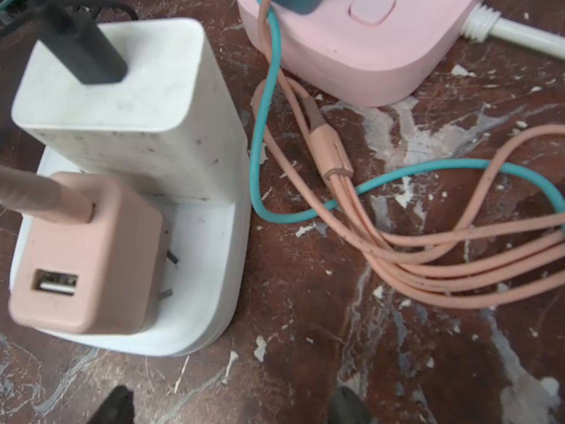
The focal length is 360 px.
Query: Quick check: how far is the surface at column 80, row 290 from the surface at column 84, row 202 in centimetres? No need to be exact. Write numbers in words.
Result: two centimetres
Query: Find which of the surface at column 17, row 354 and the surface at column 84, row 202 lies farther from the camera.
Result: the surface at column 17, row 354
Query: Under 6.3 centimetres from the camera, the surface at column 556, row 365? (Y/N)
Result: N
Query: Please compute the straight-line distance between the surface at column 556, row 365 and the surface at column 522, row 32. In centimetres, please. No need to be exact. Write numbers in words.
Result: eleven centimetres
